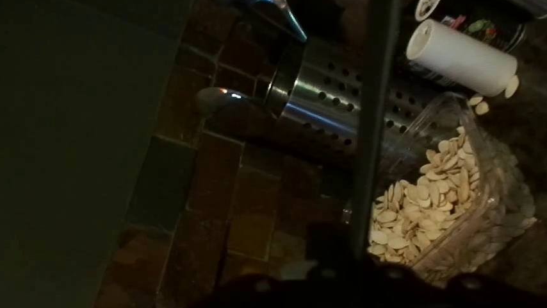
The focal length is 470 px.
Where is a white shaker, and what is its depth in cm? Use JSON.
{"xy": [464, 57], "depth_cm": 42.1}
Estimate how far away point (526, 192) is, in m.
0.366
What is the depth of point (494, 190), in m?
0.332
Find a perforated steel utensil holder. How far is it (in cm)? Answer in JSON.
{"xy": [324, 101], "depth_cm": 45.0}
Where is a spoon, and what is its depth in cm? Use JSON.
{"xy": [221, 100], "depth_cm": 44.4}
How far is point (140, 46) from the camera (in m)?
0.536
